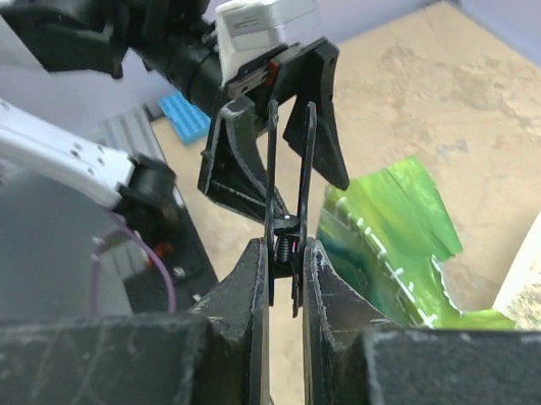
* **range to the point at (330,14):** 83.1 cm
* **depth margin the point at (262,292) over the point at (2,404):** 6.3 cm
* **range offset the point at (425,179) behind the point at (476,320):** 12.3 cm
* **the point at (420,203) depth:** 42.2 cm
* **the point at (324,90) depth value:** 31.1 cm
